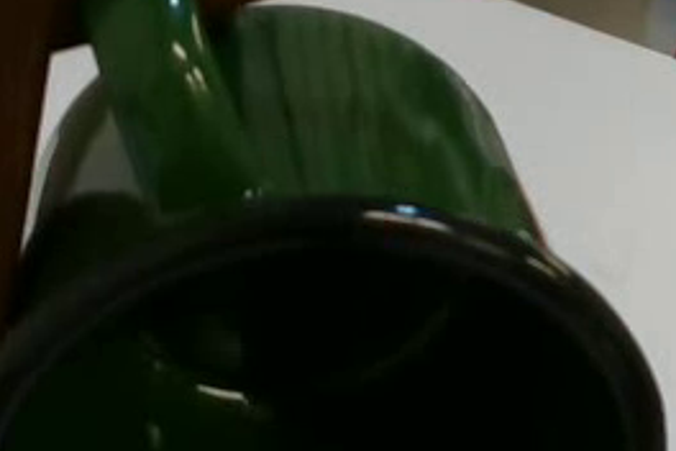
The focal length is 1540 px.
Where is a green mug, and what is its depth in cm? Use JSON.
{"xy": [303, 398], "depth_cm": 27.2}
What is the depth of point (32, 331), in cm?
17.6
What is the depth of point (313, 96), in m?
0.198
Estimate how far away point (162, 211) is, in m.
0.177
